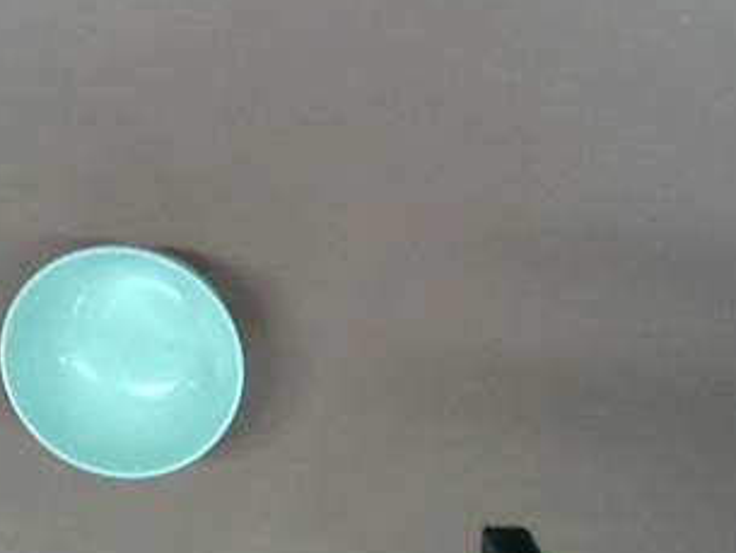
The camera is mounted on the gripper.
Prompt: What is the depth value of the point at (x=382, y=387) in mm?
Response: approximately 566 mm

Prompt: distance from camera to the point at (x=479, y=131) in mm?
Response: approximately 520 mm

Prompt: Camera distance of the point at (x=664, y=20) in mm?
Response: approximately 505 mm

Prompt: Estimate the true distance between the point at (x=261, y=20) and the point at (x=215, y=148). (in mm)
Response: approximately 76 mm

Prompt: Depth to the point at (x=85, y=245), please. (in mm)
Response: approximately 536 mm

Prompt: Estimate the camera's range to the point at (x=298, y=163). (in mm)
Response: approximately 523 mm

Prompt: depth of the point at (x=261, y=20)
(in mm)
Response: approximately 499 mm

